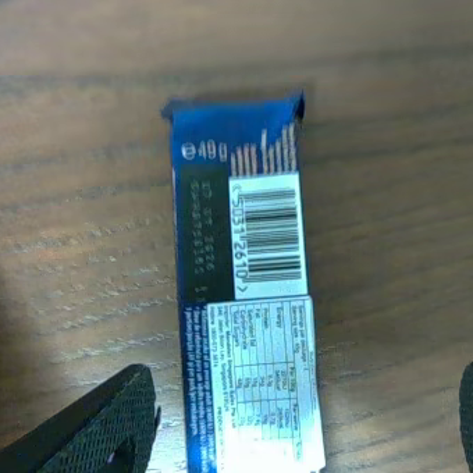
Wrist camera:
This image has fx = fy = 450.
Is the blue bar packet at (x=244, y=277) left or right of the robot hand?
I'm going with left.
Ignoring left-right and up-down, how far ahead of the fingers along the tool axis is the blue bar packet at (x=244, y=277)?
Roughly 30 mm.
